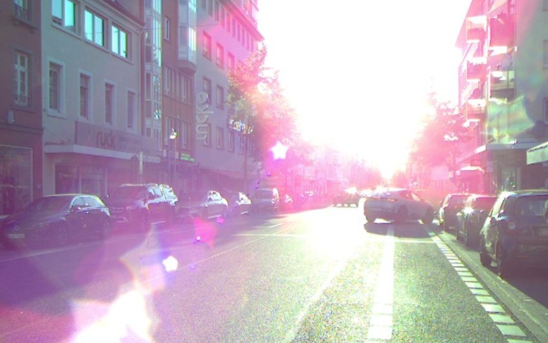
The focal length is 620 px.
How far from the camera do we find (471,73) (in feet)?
165

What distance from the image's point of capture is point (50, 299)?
778 cm

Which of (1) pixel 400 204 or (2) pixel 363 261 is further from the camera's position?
(1) pixel 400 204

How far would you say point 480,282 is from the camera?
10562mm

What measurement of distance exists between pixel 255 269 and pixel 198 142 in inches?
1319

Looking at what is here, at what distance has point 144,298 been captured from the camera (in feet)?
26.4

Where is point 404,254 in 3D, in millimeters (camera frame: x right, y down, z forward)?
(2926, 1801, 14129)

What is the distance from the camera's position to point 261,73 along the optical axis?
41656 millimetres

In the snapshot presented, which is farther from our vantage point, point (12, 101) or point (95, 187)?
point (95, 187)

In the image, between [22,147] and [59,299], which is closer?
[59,299]

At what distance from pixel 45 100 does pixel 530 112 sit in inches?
1025

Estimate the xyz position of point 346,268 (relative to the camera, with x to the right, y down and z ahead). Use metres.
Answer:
(1.31, 1.71, 11.41)

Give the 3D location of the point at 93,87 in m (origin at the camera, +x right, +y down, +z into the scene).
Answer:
(-8.29, -3.72, 28.30)

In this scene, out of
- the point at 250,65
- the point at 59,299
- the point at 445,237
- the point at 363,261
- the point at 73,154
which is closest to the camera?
the point at 59,299

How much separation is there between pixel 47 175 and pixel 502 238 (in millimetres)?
18351

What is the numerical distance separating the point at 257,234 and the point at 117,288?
31.4 ft

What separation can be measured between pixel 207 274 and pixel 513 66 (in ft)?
101

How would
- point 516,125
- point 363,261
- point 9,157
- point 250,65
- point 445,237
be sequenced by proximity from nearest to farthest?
point 363,261
point 445,237
point 9,157
point 516,125
point 250,65

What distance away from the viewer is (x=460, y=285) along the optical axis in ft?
32.8

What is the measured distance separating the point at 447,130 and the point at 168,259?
28.9 metres

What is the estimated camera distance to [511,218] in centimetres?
1150

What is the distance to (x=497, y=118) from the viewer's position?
41.6 meters

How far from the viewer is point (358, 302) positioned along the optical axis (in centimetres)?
805
